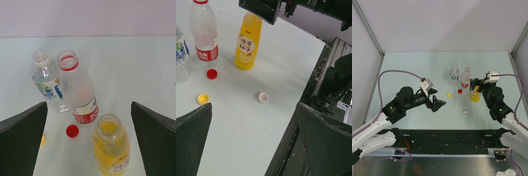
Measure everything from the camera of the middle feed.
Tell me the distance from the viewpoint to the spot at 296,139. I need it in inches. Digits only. 16.3
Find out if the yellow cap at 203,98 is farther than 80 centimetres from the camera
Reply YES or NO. NO
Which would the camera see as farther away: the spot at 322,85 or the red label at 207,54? spot at 322,85
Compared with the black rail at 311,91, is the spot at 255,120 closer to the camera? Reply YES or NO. YES
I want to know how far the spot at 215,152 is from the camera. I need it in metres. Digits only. 0.346
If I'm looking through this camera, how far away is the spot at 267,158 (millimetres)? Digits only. 371
